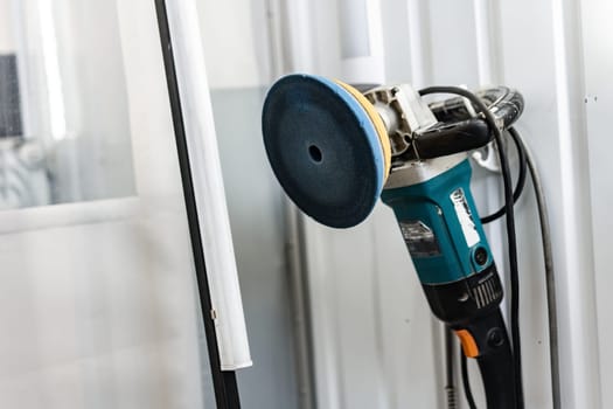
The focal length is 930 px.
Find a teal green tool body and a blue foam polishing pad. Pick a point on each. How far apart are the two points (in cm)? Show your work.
Teal green tool body: pixel (441, 226), depth ≈ 107.0 cm
Blue foam polishing pad: pixel (324, 148), depth ≈ 99.3 cm
Gap across the image ≈ 16.1 cm
Depth gap = 107.0 - 99.3 = 7.7 cm
Total distance = √(gap across the image² + depth gap²) = √(16.1² + 7.7²) = 17.8 cm
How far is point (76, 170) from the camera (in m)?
1.125
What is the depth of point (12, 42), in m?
1.076
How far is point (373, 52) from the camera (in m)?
1.258
